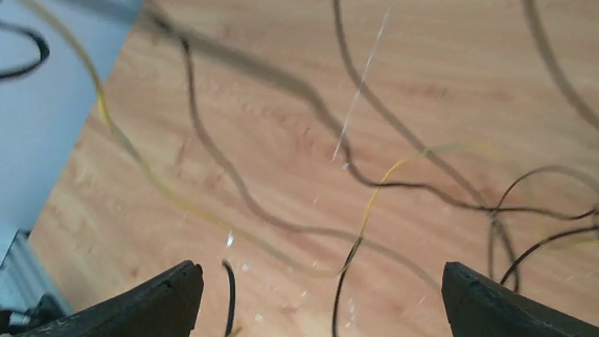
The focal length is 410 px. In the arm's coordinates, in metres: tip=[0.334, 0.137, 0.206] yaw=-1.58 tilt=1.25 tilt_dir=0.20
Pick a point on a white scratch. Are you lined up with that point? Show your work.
White scratch: pixel (385, 18)
Going straight down, the gripper lands at: (452, 314)
Offset right in the picture ≈ -0.038 m
Offset up in the picture ≈ 0.298 m
Picture right, in the arm's axes = (cos(yaw), sin(yaw)) = (cos(-1.58), sin(-1.58)) = (-0.009, -1.000)
Picture up, in the arm's axes = (-sin(yaw), cos(yaw)) = (1.000, -0.009)
Move = offset right · picture right + offset up · picture up = -0.038 · (-0.009, -1.000) + 0.298 · (1.000, -0.009) = (0.298, 0.035) m
Target = tip + move = (0.334, 0.137) + (0.298, 0.035) = (0.632, 0.172) m
Distance to move = √(0.298² + 0.035²) = 0.300 m
Lined up (within 0.02 m)? 0.300 ≥ 0.02, so no
